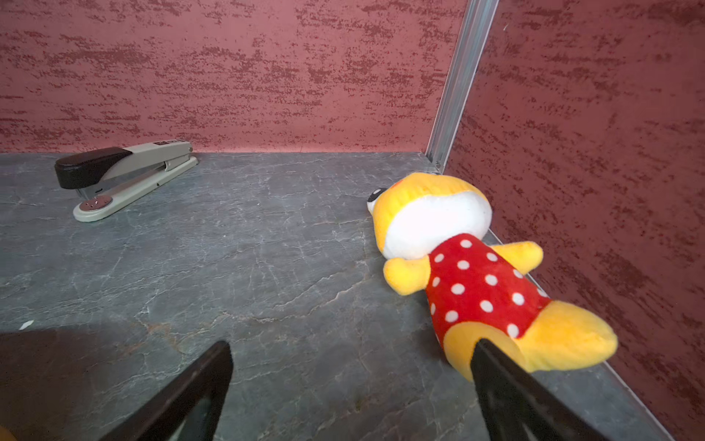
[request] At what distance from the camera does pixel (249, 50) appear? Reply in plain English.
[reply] About 14.6 inches.
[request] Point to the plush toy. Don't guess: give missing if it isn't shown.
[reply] (458, 267)
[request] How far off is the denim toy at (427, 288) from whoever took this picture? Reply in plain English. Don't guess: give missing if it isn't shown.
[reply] missing
